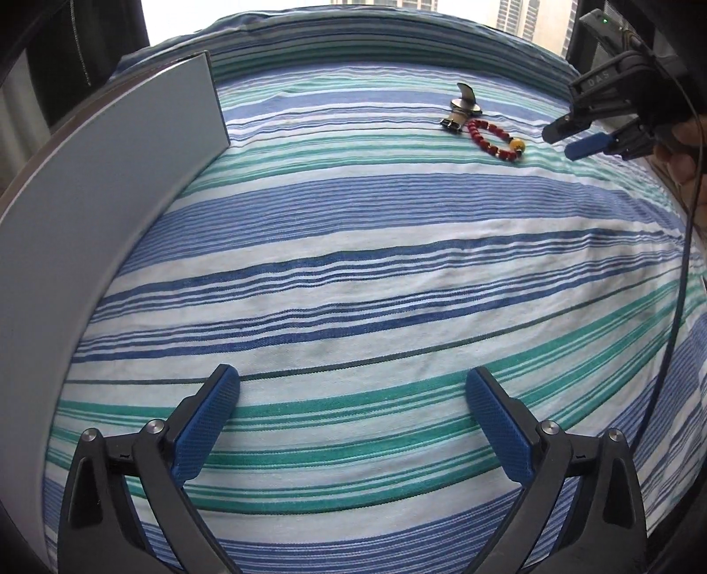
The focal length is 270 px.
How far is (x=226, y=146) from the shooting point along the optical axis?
200mm

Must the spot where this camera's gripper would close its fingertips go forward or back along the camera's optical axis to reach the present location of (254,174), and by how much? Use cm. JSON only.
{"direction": "forward", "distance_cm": 4.9}

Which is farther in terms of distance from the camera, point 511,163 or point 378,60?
point 378,60

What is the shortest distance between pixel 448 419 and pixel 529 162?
0.244 meters

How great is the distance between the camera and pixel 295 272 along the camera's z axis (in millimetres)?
135

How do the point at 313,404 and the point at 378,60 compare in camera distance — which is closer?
the point at 313,404

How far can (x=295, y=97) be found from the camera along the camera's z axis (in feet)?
0.863

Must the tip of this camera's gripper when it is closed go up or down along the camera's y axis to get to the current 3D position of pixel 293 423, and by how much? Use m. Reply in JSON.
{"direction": "down", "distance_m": 0.018}

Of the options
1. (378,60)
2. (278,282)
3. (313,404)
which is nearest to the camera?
(313,404)

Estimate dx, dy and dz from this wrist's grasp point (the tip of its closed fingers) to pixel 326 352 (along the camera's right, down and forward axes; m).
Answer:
(-0.010, -0.009, -0.016)

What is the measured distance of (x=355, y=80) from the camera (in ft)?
0.982

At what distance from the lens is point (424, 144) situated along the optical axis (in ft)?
0.663

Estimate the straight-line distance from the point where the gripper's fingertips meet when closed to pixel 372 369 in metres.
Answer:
0.022

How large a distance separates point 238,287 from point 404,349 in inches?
3.39

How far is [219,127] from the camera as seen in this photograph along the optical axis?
182 millimetres

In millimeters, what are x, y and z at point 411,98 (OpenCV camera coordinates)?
(73, -236, 263)

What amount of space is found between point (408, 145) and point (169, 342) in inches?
8.69

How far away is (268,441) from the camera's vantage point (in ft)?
0.311

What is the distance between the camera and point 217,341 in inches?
4.57

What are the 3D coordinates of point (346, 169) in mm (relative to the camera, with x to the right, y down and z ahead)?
(-3, -87, 179)

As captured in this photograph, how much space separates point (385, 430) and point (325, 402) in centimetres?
2.7

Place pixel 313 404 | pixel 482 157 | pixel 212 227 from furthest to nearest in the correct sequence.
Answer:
pixel 482 157 > pixel 212 227 > pixel 313 404

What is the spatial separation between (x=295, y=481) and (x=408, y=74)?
0.501 m

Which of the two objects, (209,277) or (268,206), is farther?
(268,206)

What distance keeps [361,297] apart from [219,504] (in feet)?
0.380

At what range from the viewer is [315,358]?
113 mm

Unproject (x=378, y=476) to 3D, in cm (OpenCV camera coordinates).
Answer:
(1.1, 7.2, 8.8)
